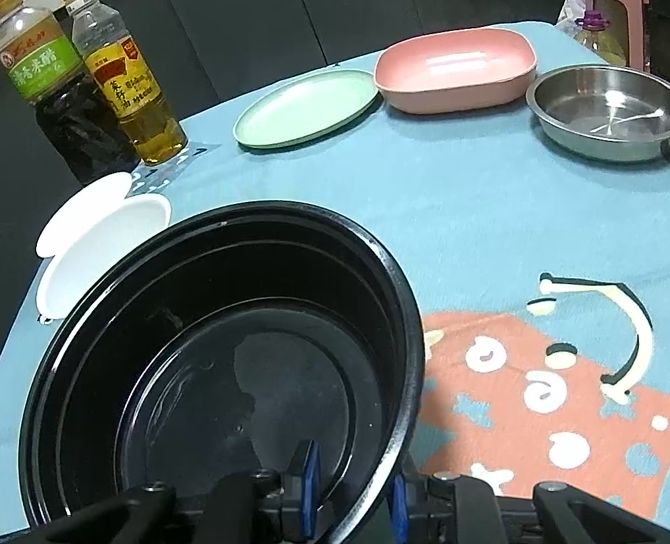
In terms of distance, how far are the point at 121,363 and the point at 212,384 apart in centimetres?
4.2

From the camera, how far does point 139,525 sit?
68 mm

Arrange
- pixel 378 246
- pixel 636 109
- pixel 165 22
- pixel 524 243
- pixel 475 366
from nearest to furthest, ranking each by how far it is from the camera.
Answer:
pixel 378 246
pixel 475 366
pixel 524 243
pixel 636 109
pixel 165 22

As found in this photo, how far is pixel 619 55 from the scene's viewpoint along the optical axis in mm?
959

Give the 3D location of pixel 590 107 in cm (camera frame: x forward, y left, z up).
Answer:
(32.6, -19.3, 13.2)

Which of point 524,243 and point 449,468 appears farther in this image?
point 524,243

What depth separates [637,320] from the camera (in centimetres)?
19.7

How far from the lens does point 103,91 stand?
1.453 feet

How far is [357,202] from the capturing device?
0.326 meters

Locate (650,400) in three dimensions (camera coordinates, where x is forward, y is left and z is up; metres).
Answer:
(0.169, -0.132, -0.050)

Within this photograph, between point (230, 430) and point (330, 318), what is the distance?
5.7 centimetres

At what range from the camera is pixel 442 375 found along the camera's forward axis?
0.695 ft

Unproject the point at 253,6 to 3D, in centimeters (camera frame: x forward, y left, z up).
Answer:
(140.0, 26.3, 86.3)

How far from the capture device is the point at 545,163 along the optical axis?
11.78 inches

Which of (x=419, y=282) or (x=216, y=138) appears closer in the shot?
(x=419, y=282)

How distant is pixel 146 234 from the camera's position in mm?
345

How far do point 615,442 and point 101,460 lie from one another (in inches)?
8.18

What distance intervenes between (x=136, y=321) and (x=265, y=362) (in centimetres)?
5.9

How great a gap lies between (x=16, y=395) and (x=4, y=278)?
277 millimetres

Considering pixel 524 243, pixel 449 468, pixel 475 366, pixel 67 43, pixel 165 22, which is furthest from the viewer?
pixel 165 22

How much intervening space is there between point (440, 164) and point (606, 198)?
0.117 metres

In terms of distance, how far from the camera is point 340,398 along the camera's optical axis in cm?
16.6

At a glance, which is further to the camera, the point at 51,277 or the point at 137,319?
the point at 51,277
